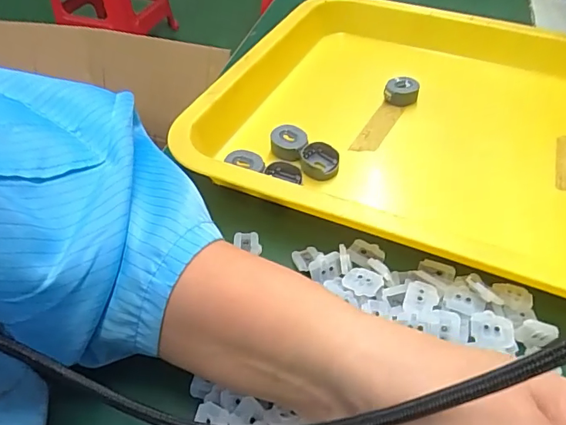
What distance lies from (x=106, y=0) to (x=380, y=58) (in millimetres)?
1962

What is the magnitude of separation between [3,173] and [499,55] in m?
0.433

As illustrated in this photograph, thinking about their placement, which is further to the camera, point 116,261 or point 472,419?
point 116,261

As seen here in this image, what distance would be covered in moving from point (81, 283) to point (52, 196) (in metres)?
0.043

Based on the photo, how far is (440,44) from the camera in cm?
47.0

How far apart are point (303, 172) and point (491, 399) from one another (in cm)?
22.8

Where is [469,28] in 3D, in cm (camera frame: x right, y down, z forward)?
(18.2, -17.9, 45.1)

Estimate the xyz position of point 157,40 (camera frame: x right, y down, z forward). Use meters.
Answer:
(-0.251, -0.346, 0.958)

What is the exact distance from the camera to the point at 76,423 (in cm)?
22.1

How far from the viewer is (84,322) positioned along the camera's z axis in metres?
0.205

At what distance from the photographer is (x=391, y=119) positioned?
15.24 inches

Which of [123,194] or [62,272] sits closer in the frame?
[62,272]

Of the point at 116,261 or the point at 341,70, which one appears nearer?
the point at 116,261

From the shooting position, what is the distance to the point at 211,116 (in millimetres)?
364

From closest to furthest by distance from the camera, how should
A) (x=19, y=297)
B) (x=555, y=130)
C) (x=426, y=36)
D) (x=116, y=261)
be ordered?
1. (x=19, y=297)
2. (x=116, y=261)
3. (x=555, y=130)
4. (x=426, y=36)

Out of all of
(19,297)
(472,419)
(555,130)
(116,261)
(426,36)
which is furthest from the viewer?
(426,36)

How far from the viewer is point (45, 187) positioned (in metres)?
0.211

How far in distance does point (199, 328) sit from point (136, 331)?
3.4cm

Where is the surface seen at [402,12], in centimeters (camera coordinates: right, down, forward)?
(12.1, -20.1, 47.0)

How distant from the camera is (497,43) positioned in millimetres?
445

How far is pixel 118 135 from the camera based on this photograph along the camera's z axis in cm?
24.9

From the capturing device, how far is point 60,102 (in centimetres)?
26.4

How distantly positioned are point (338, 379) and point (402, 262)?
0.138 metres
